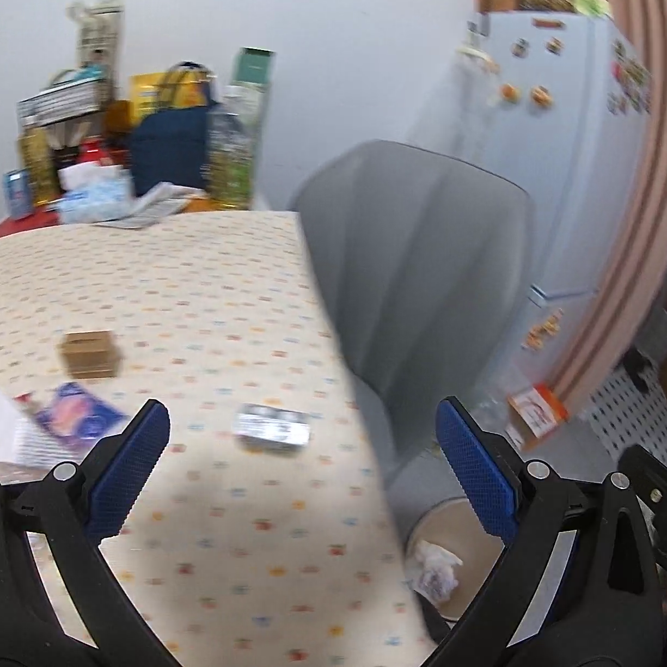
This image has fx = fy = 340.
**The purple wrapper would linger in the frame longest under a pan in which direction, right or left?**
left

**If the wrist camera were aimed at the purple wrapper, which way should it pan to aim at the silver foil pack, right or left?**
right

**Would lifting the small brown box at 89,354 straight up in the picture leave it on the right side of the image?**
no

**For someone being photographed and looking back at this camera, is the round bin at 456,520 on their right or left?**
left

